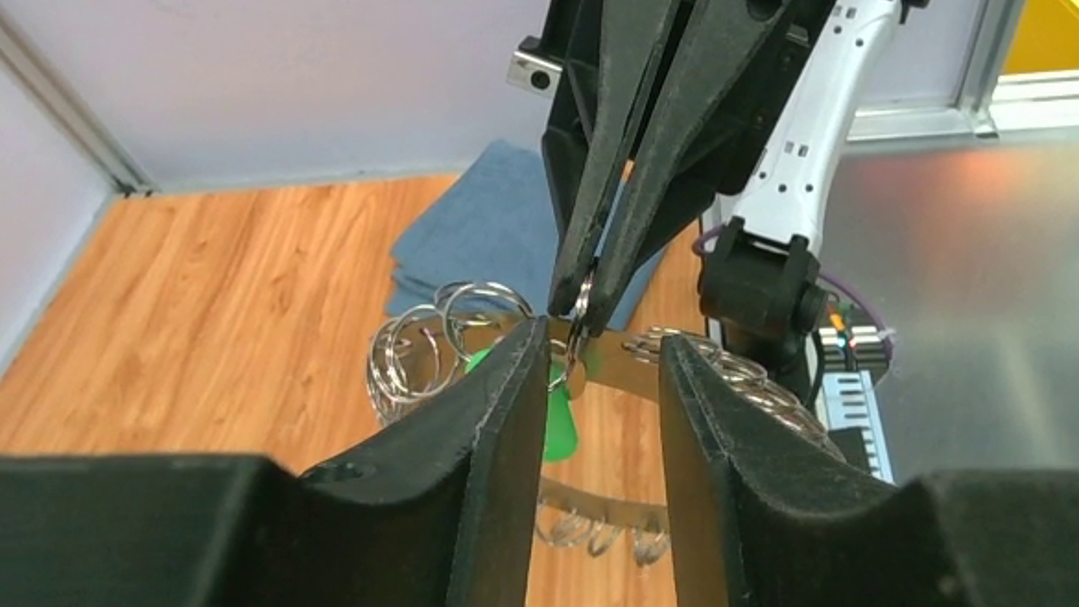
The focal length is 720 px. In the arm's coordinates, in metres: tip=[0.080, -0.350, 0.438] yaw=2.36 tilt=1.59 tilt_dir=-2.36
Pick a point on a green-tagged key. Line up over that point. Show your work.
Green-tagged key: at (563, 443)
Spot straight below the gripper: (598, 341)
Offset right in the image ≈ -0.012 m
Offset up in the image ≈ -0.009 m
Image right, in the arm's axes = (cos(yaw), sin(yaw)) = (cos(2.36), sin(2.36)) = (-0.710, 0.704)
Image up, in the arm's axes = (-sin(yaw), cos(yaw)) = (-0.704, -0.710)
Move = offset right × image right + offset up × image up = -0.012 × (-0.710, 0.704) + (-0.009) × (-0.704, -0.710) = (0.015, -0.002) m
Target = tip + move = (0.080, -0.350) + (0.015, -0.002) = (0.095, -0.352) m
Distance to move = √(0.015² + (-0.002)²) = 0.015 m
Already lined up (within 0.02 m)? 0.015 < 0.02, so yes
